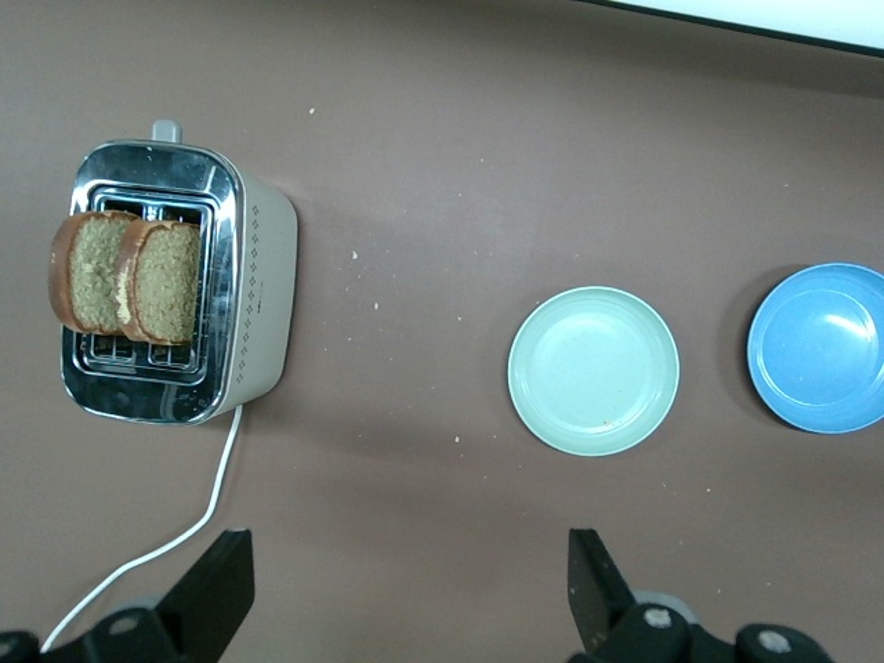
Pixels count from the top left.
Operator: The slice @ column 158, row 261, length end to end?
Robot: ~102 mm.
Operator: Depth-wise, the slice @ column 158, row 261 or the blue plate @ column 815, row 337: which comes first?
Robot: The slice.
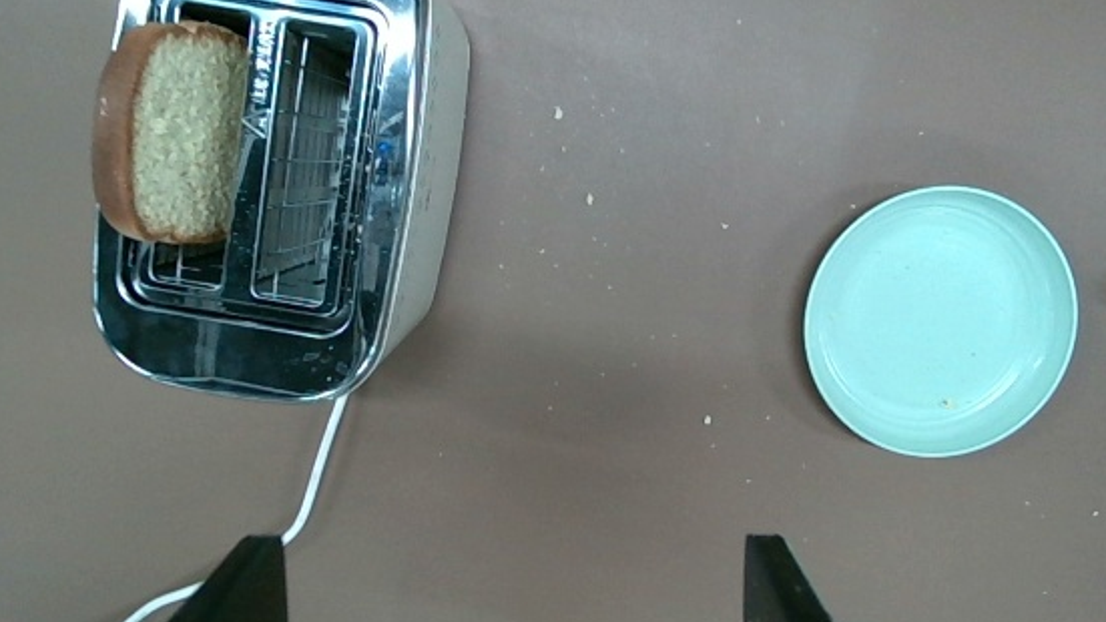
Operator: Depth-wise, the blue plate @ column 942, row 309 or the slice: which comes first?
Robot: The slice.
